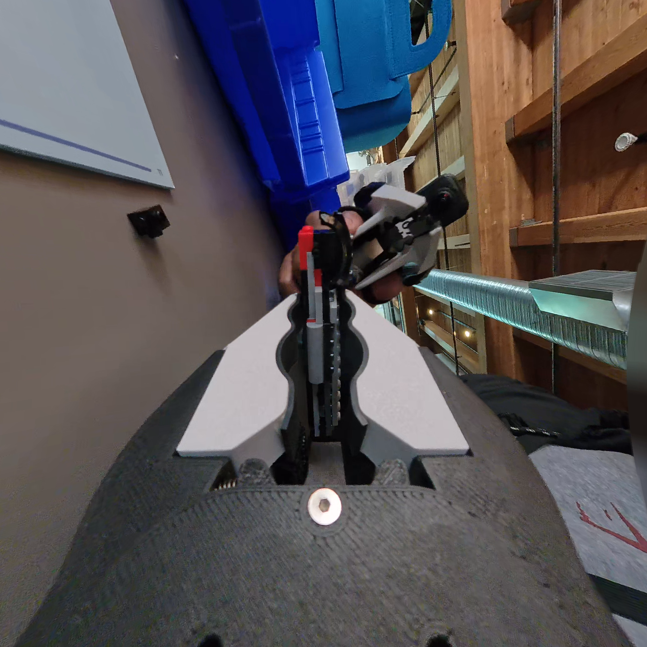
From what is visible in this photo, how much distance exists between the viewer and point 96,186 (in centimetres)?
8.5

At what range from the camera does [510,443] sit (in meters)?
0.065

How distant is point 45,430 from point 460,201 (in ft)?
1.031

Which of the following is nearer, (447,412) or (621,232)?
(447,412)

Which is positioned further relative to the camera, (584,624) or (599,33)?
(599,33)

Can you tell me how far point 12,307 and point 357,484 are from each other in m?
0.253

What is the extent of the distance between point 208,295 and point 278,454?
0.099m

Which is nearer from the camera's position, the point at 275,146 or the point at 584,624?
the point at 584,624

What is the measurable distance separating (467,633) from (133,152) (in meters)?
0.156

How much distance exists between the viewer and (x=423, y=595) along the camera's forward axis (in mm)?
41

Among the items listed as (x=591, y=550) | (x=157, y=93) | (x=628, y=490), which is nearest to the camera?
(x=157, y=93)

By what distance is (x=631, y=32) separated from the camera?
185.1 centimetres

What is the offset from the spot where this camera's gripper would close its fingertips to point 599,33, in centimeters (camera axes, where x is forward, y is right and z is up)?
(216.0, 235.2, 245.1)

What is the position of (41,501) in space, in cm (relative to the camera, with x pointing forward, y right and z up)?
(5.7, -5.9, -3.7)

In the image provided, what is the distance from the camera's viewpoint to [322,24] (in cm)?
45.4

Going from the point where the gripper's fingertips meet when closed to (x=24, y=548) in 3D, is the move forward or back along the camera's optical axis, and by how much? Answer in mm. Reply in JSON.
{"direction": "back", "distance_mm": 100}

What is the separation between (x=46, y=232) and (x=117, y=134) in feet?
0.175

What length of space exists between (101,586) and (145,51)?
194 mm

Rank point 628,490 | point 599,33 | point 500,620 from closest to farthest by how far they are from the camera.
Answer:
1. point 500,620
2. point 628,490
3. point 599,33

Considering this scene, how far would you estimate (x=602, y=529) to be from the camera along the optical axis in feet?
0.604

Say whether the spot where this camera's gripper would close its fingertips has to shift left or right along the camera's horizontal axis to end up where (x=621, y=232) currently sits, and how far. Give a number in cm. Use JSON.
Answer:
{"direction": "right", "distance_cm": 237.9}

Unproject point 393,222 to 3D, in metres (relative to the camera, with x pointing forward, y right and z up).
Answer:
(0.186, 0.048, 0.069)

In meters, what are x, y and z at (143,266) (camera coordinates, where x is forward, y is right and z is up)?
(0.099, -0.066, 0.021)

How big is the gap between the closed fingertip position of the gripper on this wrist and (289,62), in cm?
43.6

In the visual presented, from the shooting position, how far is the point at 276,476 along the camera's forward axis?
0.149 meters

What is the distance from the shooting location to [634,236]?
2.077 meters

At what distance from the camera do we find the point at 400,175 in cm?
165.6
